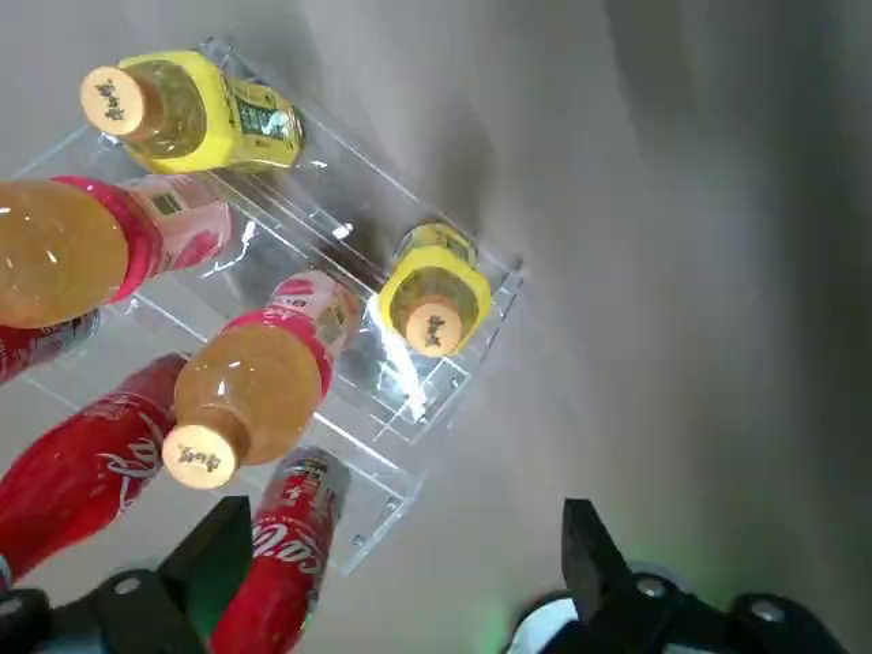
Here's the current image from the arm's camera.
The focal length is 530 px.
- Hauling the yellow bottle at pixel (432, 293) over to the red cola bottle at pixel (288, 540), which side of the yellow bottle at pixel (432, 293) is the leading side, left or right? Return JSON.
- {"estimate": "left"}
- Pushing the orange bottle at pixel (254, 394) from its left side in the image, would it travel toward the middle or the edge of the photo? Return JSON.
- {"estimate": "the middle"}
- After spinning the image a full circle, would the red cola bottle at pixel (288, 540) lie left or right of centre? Return JSON.
- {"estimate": "left"}
- Should a gripper that must stay clear of the orange bottle at pixel (254, 394) avoid moving right from the yellow bottle at pixel (432, 293), as seen by the camera? Return JSON.
- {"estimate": "no"}
